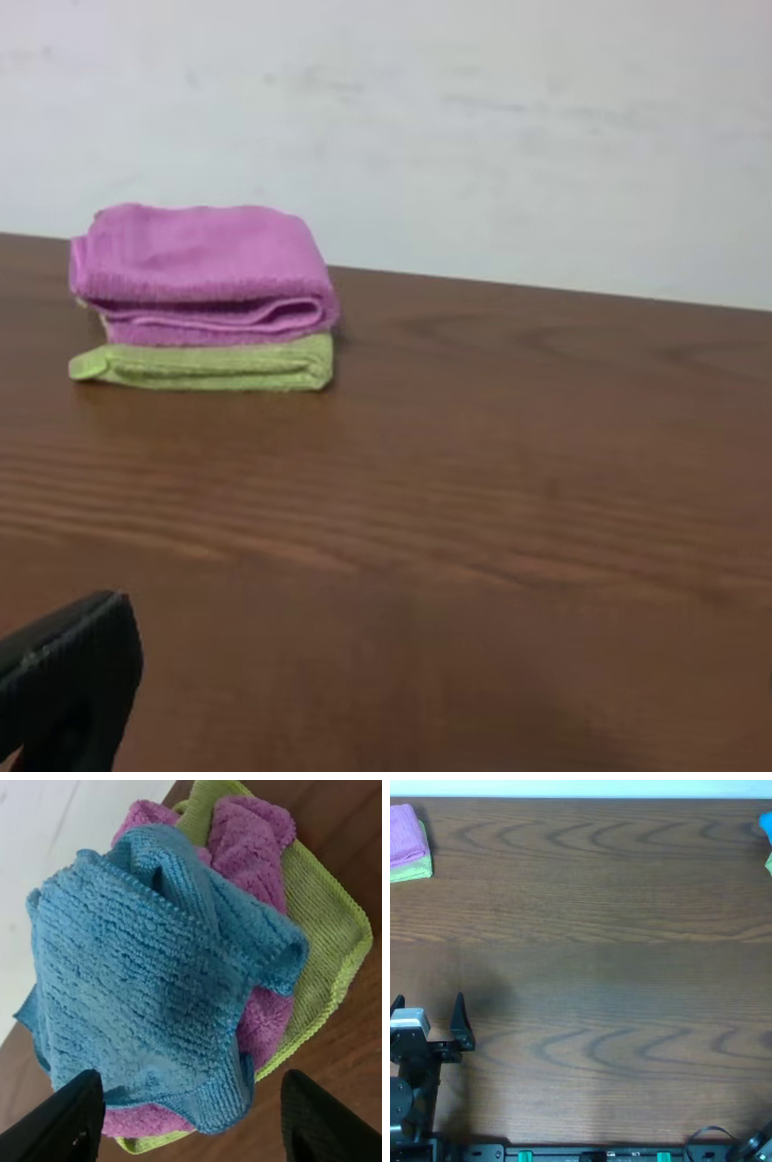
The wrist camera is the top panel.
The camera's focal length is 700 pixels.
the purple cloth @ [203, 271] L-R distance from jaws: 156 mm to the left
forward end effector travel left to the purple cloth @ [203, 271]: 350 mm
